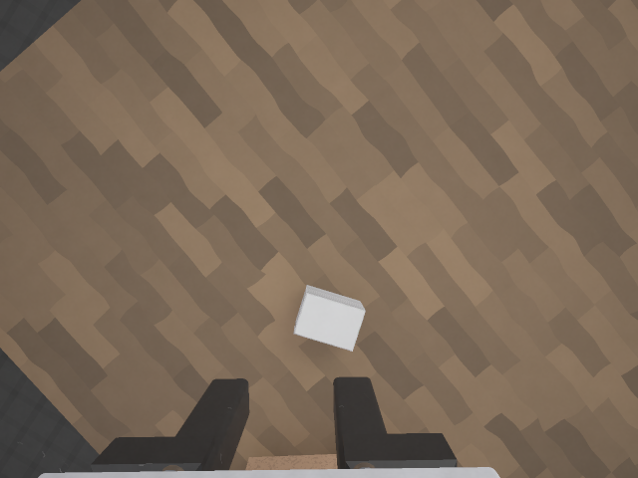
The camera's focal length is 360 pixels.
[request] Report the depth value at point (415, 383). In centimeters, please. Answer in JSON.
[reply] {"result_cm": 20.2}
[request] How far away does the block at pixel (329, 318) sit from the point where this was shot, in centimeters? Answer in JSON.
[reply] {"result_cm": 17.6}
